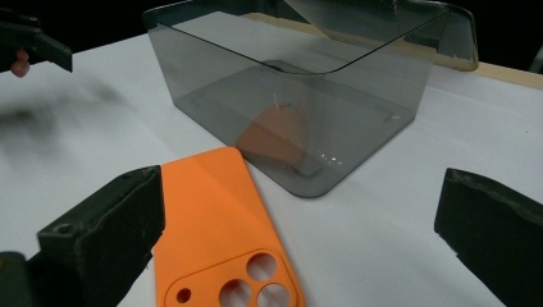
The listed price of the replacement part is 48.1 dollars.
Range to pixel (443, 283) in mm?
150 millimetres

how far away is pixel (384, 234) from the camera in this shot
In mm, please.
176 millimetres

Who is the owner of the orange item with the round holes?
The photo cannot show that.

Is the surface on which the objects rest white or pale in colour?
Yes, the surface on which the objects rest is pale.

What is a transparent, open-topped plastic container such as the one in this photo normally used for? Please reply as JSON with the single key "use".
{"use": "holding or storing items"}

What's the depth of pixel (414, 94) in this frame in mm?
231 millimetres

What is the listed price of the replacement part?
The listed price of the replacement part is 48.1 dollars.

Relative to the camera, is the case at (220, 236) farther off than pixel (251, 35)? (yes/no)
No

